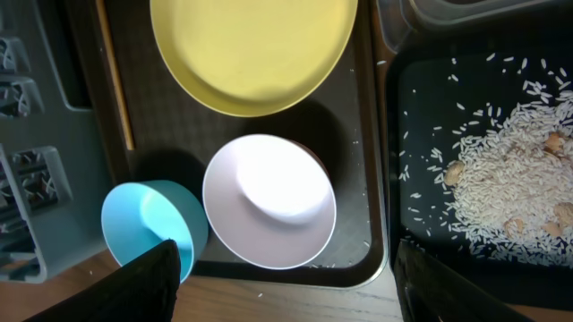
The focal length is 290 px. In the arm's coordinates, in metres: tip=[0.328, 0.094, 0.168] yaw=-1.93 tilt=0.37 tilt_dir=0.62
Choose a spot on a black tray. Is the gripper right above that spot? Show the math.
Black tray: at (524, 284)
Where the gripper would land: (346, 157)
Offset right in the image: about 0.145 m
Offset up in the image: about -0.094 m
Image right, in the arm's axes = (cos(yaw), sin(yaw)) = (cos(-1.93), sin(-1.93)) = (-0.352, -0.936)
Image up, in the arm's axes = (-sin(yaw), cos(yaw)) = (0.936, -0.352)
Move = offset right * image right + offset up * image up = 0.145 * (-0.352, -0.936) + (-0.094) * (0.936, -0.352) = (-0.139, -0.103) m
Goal = tip + move = (0.328, 0.094) + (-0.139, -0.103) = (0.189, -0.009) m
Length of the move = sqrt((-0.139)^2 + (-0.103)^2) = 0.173 m
Lined up (within 0.02 m)? 0.173 >= 0.02, so no
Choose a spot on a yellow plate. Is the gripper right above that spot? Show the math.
Yellow plate: at (252, 50)
Where the gripper would land: (346, 157)
Offset right in the image: about -0.088 m
Offset up in the image: about 0.093 m
Image right, in the arm's axes = (cos(yaw), sin(yaw)) = (cos(-1.93), sin(-1.93)) = (-0.352, -0.936)
Image up, in the arm's axes = (-sin(yaw), cos(yaw)) = (0.936, -0.352)
Move = offset right * image right + offset up * image up = -0.088 * (-0.352, -0.936) + 0.093 * (0.936, -0.352) = (0.118, 0.050) m
Goal = tip + move = (0.328, 0.094) + (0.118, 0.050) = (0.446, 0.144) m
Length of the move = sqrt(0.118^2 + 0.050^2) = 0.128 m
Lined up (within 0.02 m)? 0.128 >= 0.02, so no
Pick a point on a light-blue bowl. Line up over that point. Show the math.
Light-blue bowl: at (152, 210)
Where the gripper would land: (346, 157)
Offset right in the image: about -0.226 m
Offset up in the image: about -0.082 m
Image right, in the arm's axes = (cos(yaw), sin(yaw)) = (cos(-1.93), sin(-1.93)) = (-0.352, -0.936)
Image up, in the arm's axes = (-sin(yaw), cos(yaw)) = (0.936, -0.352)
Move = offset right * image right + offset up * image up = -0.226 * (-0.352, -0.936) + (-0.082) * (0.936, -0.352) = (0.003, 0.240) m
Goal = tip + move = (0.328, 0.094) + (0.003, 0.240) = (0.331, 0.334) m
Length of the move = sqrt(0.003^2 + 0.240^2) = 0.240 m
Lined up already (within 0.02 m)? 0.240 >= 0.02, so no
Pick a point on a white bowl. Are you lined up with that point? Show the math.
White bowl: at (269, 202)
Where the gripper would land: (346, 157)
Offset right in the image: about -0.075 m
Offset up in the image: about -0.052 m
Image right, in the arm's axes = (cos(yaw), sin(yaw)) = (cos(-1.93), sin(-1.93)) = (-0.352, -0.936)
Image up, in the arm's axes = (-sin(yaw), cos(yaw)) = (0.936, -0.352)
Move = offset right * image right + offset up * image up = -0.075 * (-0.352, -0.936) + (-0.052) * (0.936, -0.352) = (-0.022, 0.089) m
Goal = tip + move = (0.328, 0.094) + (-0.022, 0.089) = (0.306, 0.183) m
Length of the move = sqrt((-0.022)^2 + 0.089^2) = 0.092 m
Lined up (within 0.02 m)? 0.092 >= 0.02, so no
